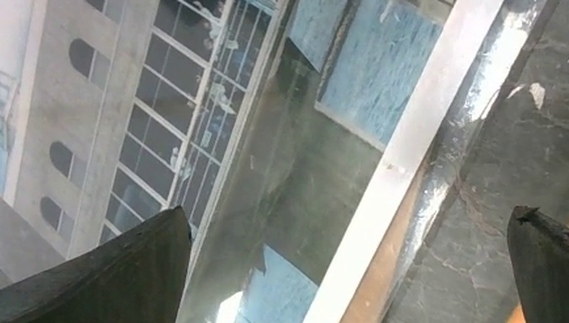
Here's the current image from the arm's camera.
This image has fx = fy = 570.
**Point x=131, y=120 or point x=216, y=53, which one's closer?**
point x=216, y=53

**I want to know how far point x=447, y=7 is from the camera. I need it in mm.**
178 mm

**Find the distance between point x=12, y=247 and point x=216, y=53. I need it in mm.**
222 mm

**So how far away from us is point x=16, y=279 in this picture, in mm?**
385 mm

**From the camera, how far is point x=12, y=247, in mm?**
379 mm

